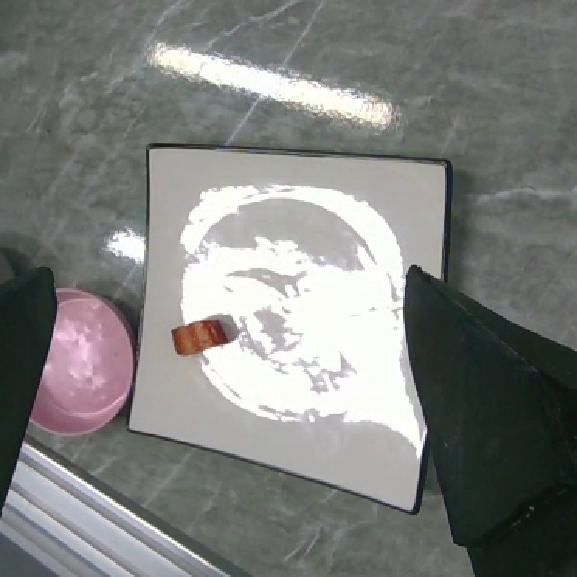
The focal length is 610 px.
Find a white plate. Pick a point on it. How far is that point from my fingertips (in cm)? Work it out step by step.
Where the fingertips would meet: at (225, 283), depth: about 14.9 cm
White plate: at (292, 248), depth: about 40.9 cm
Ahead = object depth - fingertip depth = 40.9 - 14.9 = 26.0 cm
Right of the fingertips: about 3.5 cm
Down from the fingertips: about 0.9 cm
Distance = sqrt(ahead^2 + right^2 + down^2) = sqrt(26.0^2 + 3.5^2 + 0.9^2) = 26.2 cm
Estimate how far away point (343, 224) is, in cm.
39.3
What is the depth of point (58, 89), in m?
0.511
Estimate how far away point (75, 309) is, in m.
0.484
